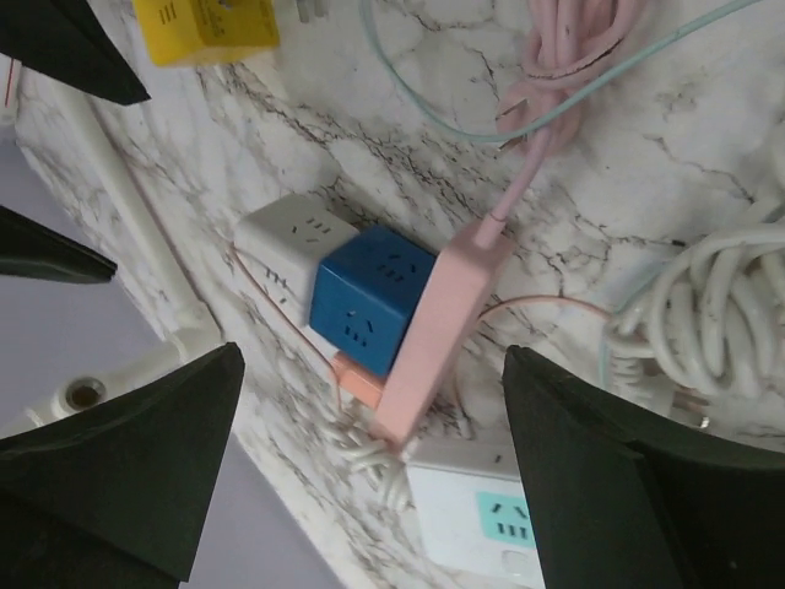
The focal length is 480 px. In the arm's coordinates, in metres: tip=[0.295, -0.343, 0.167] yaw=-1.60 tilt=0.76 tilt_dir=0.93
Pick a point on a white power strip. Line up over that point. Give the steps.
White power strip: at (467, 490)
Going straight down, the gripper lands at: (556, 235)
Error right in the image ≈ -0.004 m
Error up in the image ≈ -0.129 m
Image right, in the arm's axes = (cos(yaw), sin(yaw)) = (cos(-1.60), sin(-1.60)) = (-0.029, -1.000)
Image up, in the arm's axes = (-sin(yaw), cos(yaw)) = (1.000, -0.029)
Move = error right × image right + error up × image up = -0.004 × (-0.029, -1.000) + (-0.129) × (1.000, -0.029) = (-0.129, 0.008) m
Goal = tip + move = (0.295, -0.343) + (-0.129, 0.008) = (0.166, -0.335) m
Distance to move = √((-0.129)² + 0.008²) = 0.129 m
Lined up to begin with (within 0.02 m)? 0.129 ≥ 0.02, so no
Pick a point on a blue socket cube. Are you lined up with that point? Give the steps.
Blue socket cube: at (372, 281)
Going straight down, the gripper lands at: (556, 235)
Error right in the image ≈ -0.078 m
Error up in the image ≈ -0.026 m
Image right, in the arm's axes = (cos(yaw), sin(yaw)) = (cos(-1.60), sin(-1.60)) = (-0.029, -1.000)
Image up, in the arm's axes = (-sin(yaw), cos(yaw)) = (1.000, -0.029)
Move = error right × image right + error up × image up = -0.078 × (-0.029, -1.000) + (-0.026) × (1.000, -0.029) = (-0.024, 0.079) m
Goal = tip + move = (0.295, -0.343) + (-0.024, 0.079) = (0.271, -0.264) m
Distance to move = √((-0.024)² + 0.079²) = 0.083 m
Lined up (within 0.02 m)? 0.083 ≥ 0.02, so no
